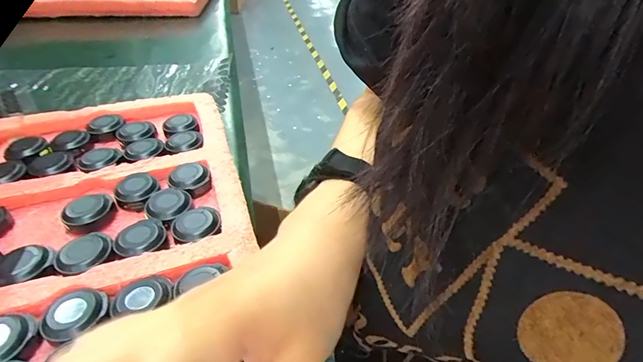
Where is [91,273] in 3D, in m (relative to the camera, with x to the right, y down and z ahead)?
(-0.125, 0.050, 0.215)

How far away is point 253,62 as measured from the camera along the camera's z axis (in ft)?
8.010

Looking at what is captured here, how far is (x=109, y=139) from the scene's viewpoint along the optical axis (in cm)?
33.5

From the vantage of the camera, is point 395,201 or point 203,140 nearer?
point 395,201

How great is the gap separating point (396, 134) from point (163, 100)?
0.268m

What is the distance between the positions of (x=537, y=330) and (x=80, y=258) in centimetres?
22.5

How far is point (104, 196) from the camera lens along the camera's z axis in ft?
0.858

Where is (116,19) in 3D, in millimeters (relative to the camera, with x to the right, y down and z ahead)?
(-346, -274, 669)

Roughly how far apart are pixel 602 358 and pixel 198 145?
0.280 m

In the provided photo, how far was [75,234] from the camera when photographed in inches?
9.80

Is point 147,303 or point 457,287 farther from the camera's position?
point 147,303

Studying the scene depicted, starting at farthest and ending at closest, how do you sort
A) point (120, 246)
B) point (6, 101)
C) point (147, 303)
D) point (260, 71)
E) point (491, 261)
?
point (260, 71) → point (6, 101) → point (120, 246) → point (147, 303) → point (491, 261)

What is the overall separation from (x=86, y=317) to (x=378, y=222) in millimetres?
150

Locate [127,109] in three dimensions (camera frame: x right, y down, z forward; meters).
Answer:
(-0.175, -0.064, 0.358)

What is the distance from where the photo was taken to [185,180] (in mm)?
277

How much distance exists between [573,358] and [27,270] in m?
0.256

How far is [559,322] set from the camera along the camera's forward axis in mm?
113

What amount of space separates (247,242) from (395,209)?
0.318 ft

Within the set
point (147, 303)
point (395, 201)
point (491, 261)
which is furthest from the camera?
point (147, 303)

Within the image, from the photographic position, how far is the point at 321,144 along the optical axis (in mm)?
1765

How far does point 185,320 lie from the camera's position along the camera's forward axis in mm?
137

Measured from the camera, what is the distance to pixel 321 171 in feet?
0.753

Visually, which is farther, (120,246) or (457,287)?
(120,246)
